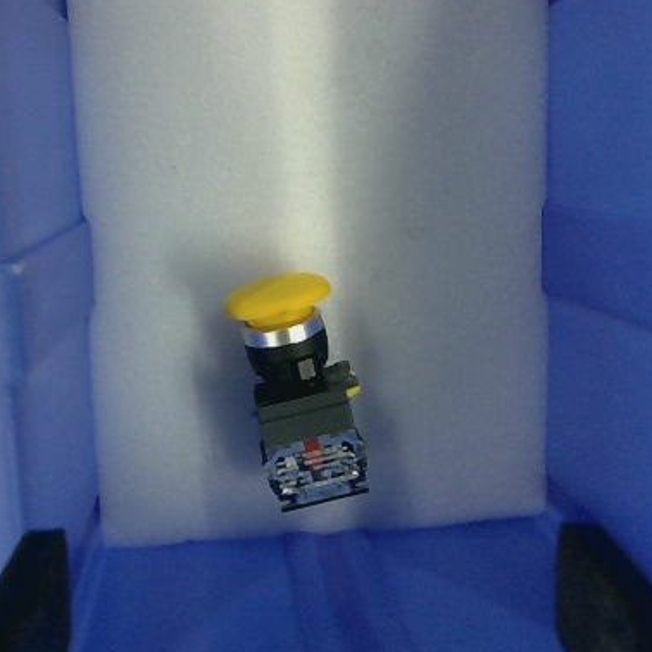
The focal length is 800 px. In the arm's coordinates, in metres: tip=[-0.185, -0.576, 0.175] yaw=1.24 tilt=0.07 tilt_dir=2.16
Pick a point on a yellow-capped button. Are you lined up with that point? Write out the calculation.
Yellow-capped button: at (297, 387)
Going straight down, the gripper lands at: (269, 407)
Error right in the picture ≈ 0.011 m
Error up in the picture ≈ 0.006 m
Picture right, in the arm's axes = (cos(yaw), sin(yaw)) = (cos(1.24), sin(1.24)) = (0.325, 0.946)
Picture up, in the arm's axes = (-sin(yaw), cos(yaw)) = (-0.946, 0.325)
Move = error right · picture right + error up · picture up = 0.011 · (0.325, 0.946) + 0.006 · (-0.946, 0.325) = (-0.002, 0.012) m
Goal = tip + move = (-0.185, -0.576) + (-0.002, 0.012) = (-0.187, -0.564) m
Distance to move = √((-0.002)² + 0.012²) = 0.012 m
Lined up (within 0.02 m)? 0.012 < 0.02, so yes
